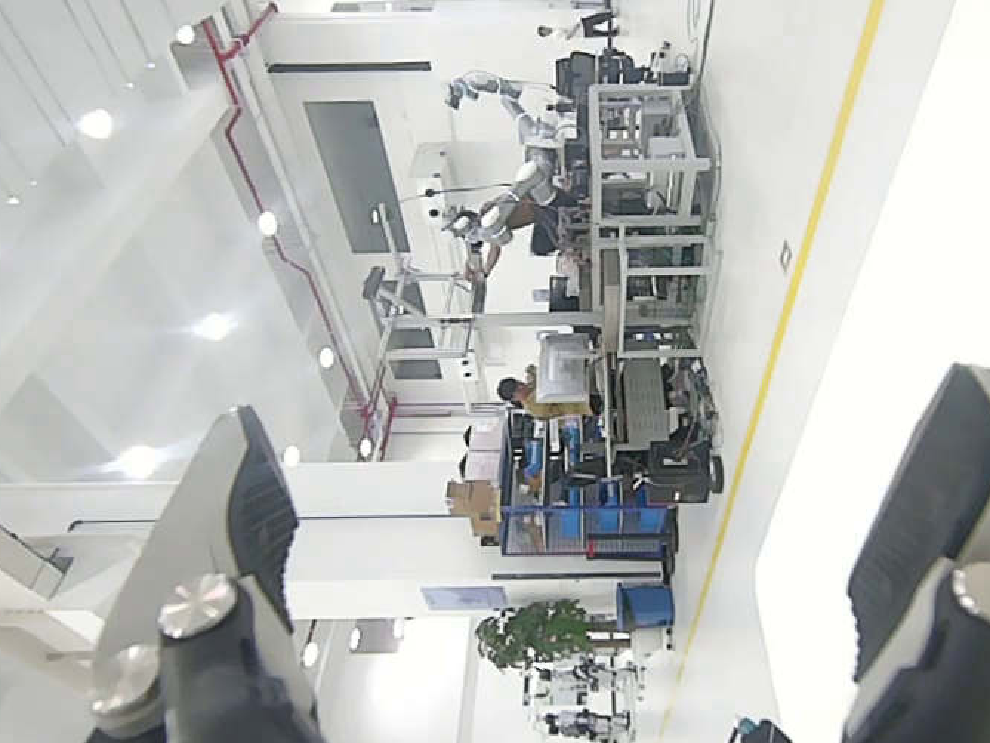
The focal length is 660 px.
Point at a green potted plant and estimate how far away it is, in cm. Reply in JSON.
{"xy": [531, 634], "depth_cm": 609.5}
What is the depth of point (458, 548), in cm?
583.6
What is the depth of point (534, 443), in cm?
545.2
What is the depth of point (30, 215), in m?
4.210
